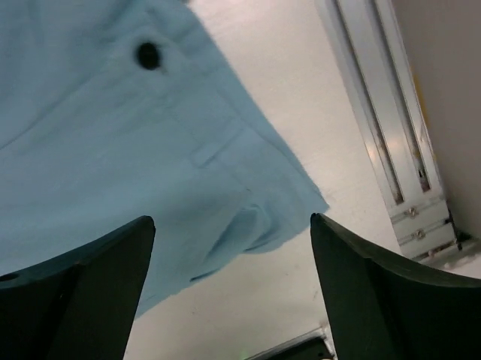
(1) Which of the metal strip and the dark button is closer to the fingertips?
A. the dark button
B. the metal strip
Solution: A
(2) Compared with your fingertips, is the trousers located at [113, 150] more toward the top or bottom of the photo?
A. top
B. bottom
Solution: A
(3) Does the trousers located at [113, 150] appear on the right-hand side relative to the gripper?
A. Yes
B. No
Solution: B
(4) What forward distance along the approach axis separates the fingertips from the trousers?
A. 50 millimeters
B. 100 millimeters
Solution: B
